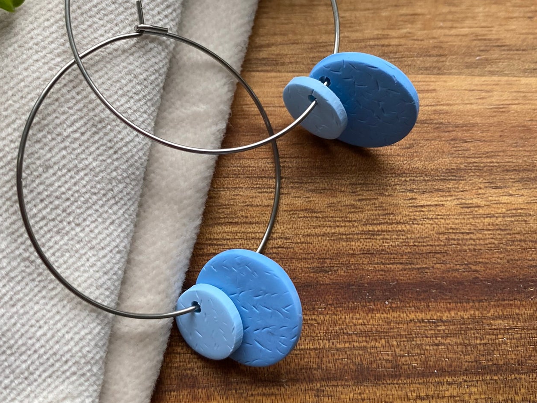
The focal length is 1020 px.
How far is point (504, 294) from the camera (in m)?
0.16
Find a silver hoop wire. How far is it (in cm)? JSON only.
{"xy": [21, 163], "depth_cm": 14.6}
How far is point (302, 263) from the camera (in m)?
0.16
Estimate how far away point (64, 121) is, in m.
0.15
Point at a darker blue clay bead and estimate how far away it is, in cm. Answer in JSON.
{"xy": [370, 98], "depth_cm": 15.3}
